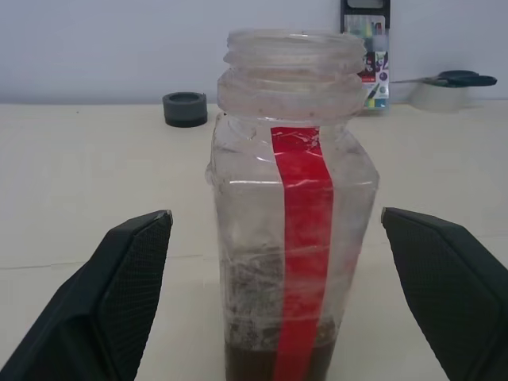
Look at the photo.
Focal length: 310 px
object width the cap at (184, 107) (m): 0.061
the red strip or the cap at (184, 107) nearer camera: red strip
